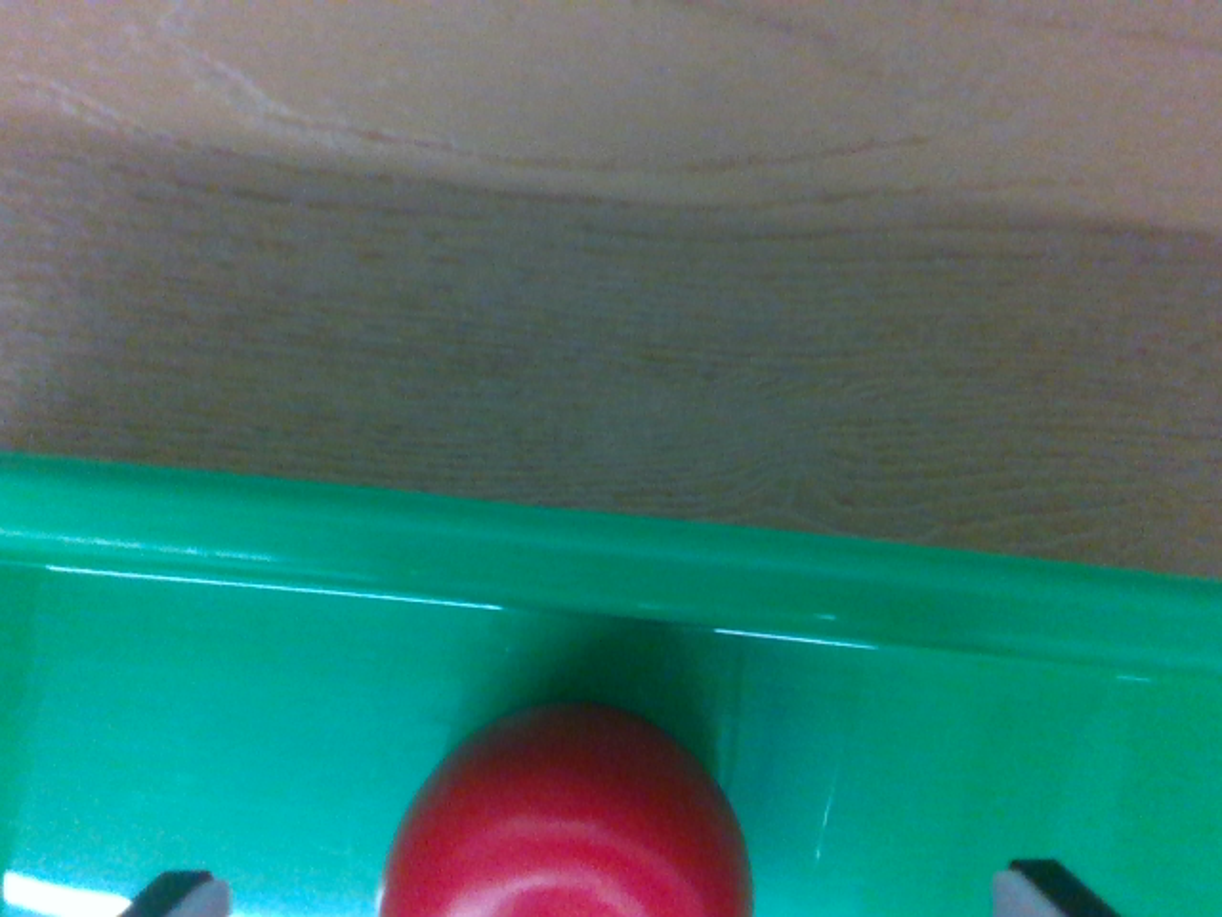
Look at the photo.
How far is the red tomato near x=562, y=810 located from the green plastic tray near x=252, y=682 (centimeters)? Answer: about 10.1cm
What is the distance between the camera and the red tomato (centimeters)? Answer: about 22.3cm
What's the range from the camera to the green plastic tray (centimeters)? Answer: about 28.5cm
